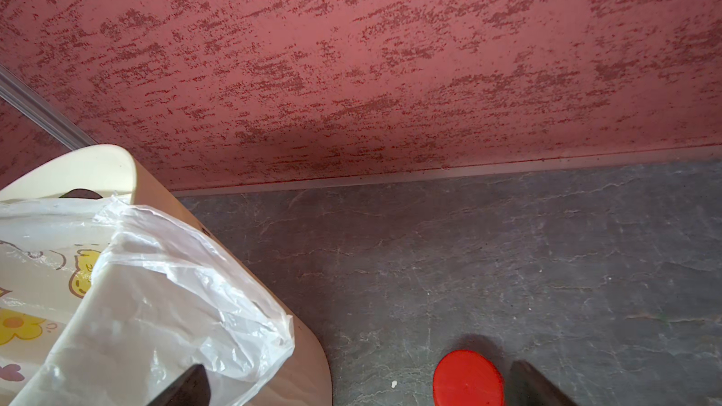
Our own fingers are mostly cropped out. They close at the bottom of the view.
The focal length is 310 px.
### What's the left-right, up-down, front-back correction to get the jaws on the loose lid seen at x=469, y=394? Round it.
0.11 m right, 0.18 m down and 0.12 m forward.

